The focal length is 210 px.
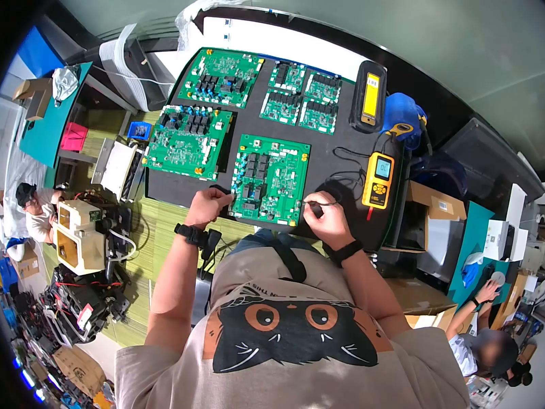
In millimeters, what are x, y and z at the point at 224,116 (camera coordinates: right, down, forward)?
(-124, -215, 478)

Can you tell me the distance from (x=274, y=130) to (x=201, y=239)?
1.027 ft

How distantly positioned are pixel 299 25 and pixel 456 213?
1018 mm

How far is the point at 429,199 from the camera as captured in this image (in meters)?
0.584

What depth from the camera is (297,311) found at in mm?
219

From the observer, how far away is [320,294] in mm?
296

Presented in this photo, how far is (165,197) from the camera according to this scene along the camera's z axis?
1.627 feet

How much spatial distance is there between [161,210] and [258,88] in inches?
45.95

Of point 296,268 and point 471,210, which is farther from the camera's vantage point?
point 471,210

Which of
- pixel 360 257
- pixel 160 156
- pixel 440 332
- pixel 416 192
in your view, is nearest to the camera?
pixel 440 332

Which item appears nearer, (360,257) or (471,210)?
(360,257)

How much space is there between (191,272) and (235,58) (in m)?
0.558

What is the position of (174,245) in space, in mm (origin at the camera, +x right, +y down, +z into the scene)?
(-193, 79, 371)

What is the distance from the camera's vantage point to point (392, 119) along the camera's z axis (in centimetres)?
44.0

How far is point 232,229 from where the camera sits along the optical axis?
1366 millimetres

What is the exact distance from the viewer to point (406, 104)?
1.357 ft

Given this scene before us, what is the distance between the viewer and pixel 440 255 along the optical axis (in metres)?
0.874

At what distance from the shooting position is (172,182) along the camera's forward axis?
49.6 cm

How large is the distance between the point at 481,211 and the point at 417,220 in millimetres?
374

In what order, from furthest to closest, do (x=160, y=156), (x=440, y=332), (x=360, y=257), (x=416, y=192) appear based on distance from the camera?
(x=416, y=192)
(x=160, y=156)
(x=360, y=257)
(x=440, y=332)

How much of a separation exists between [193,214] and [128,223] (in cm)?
124.2

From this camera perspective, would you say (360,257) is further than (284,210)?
No

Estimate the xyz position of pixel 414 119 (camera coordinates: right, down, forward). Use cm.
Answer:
(35.8, -22.5, 41.4)
